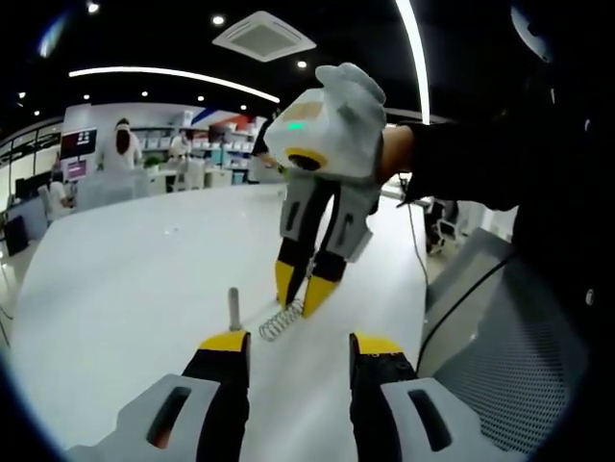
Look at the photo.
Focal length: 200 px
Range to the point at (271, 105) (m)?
4.703 m
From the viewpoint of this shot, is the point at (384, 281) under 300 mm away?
no
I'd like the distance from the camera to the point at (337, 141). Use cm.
10.7 cm
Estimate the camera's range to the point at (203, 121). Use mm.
3760 mm
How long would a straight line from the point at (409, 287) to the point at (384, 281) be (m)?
0.054 m
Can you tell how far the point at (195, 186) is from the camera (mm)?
2366 mm
